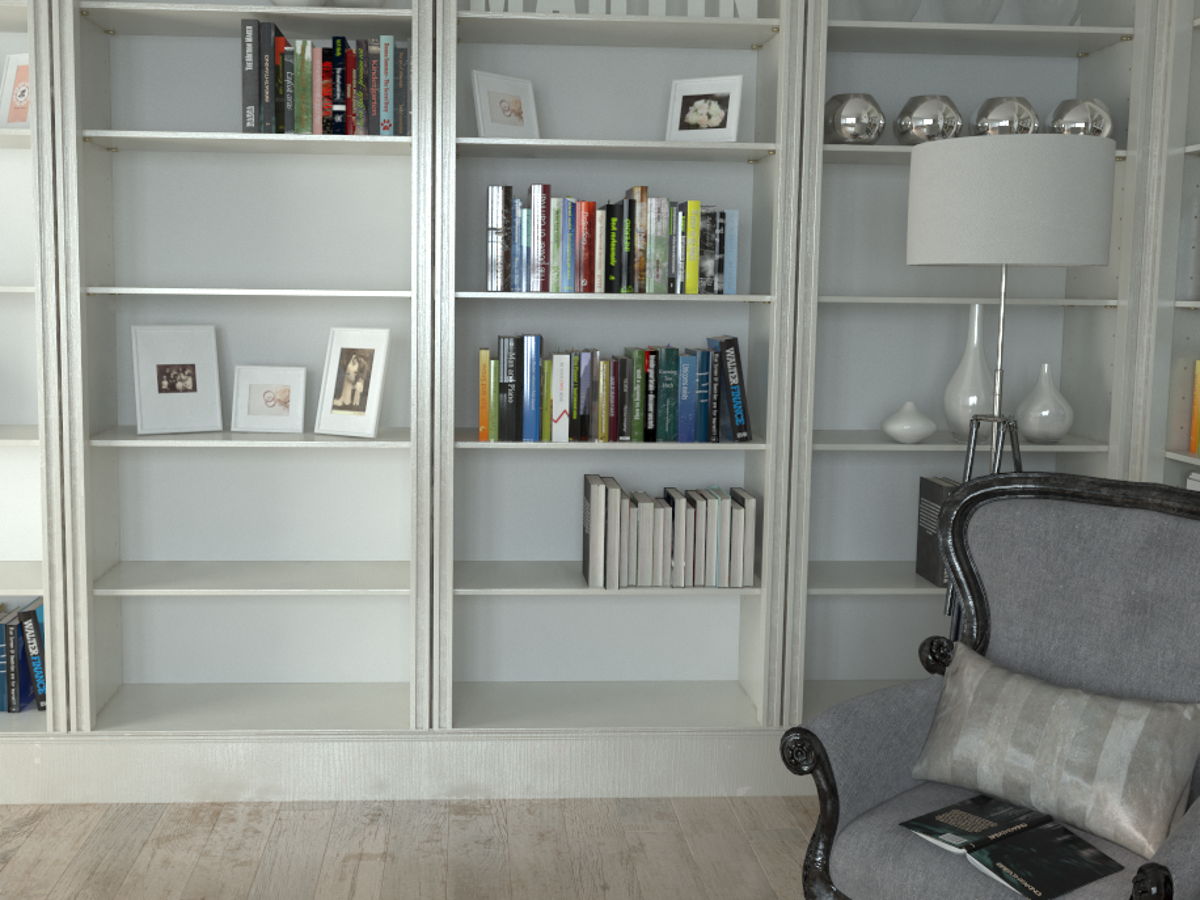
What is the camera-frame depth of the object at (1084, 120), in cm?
323.9
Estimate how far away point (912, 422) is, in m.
3.206
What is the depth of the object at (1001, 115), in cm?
322.8
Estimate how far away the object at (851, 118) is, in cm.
320.5
